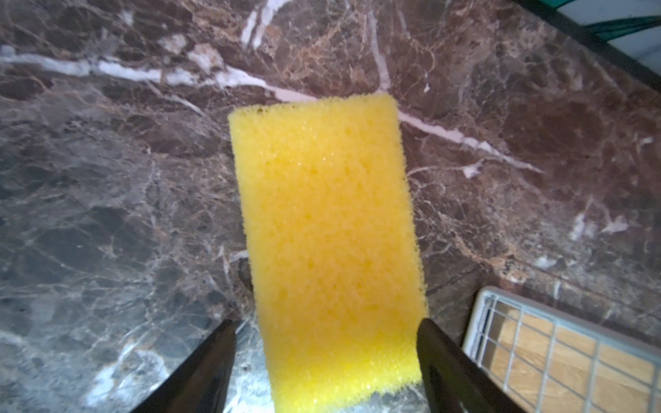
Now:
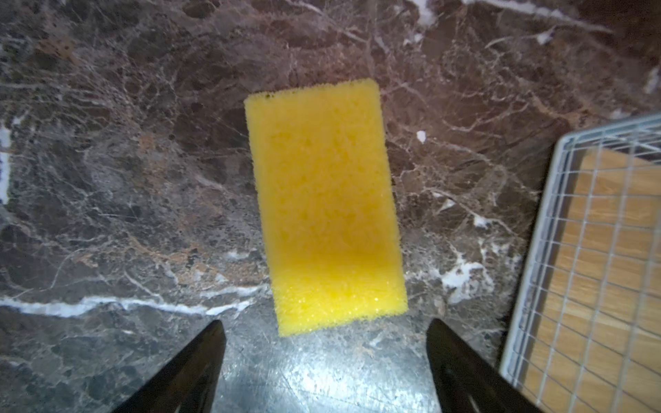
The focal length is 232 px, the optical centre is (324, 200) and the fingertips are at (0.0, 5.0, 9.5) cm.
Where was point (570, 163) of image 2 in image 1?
[490, 327]
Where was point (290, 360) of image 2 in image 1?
out of view
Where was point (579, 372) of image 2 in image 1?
out of view
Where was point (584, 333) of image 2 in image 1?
out of view
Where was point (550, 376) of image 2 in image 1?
out of view
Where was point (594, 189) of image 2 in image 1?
[513, 362]
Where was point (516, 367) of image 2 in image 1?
out of view
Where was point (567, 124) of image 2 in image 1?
[491, 270]
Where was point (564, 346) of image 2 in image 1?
out of view
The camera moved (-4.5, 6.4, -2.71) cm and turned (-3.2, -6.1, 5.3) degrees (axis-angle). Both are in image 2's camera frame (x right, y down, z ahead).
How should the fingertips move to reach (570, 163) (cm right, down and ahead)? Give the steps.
Same point in image 1: (490, 327)
Lens distortion: small
With the camera's turn undone = (490, 327) rotated by (3.2, 6.1, -5.3) degrees = (537, 303)
Shift in y = 303 - 163 = 140 px
Pixels from centre = 303 - 200 = 103 px
Depth = (focal length · move down - pixels from centre · move ahead) / shift = (232 · 6.4 - 103 · (-2.71)) / 140 = (1484.8 - (-279.13)) / 140 = 1763.93 / 140 = 12.6 cm
Right of the camera ≈ 13.4 cm
Down from the camera ≈ -1.8 cm
From the fingertips = (right, down, depth) - fingertips = (13.4, -1.8, 12.6) - (0.0, 5.0, 9.5) = (13.4, -6.8, 3.1) cm
Between the fingers? no
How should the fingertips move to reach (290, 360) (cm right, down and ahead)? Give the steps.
Same point in image 1: out of view, so can't triangulate
Depth ≈ 13.8 cm
Right of the camera ≈ -2.1 cm
Down from the camera ≈ 8.9 cm
From the fingertips = (right, down, depth) - fingertips = (-2.1, 8.9, 13.8) - (0.0, 5.0, 9.5) = (-2.1, 3.9, 4.3) cm
Between the fingers? no
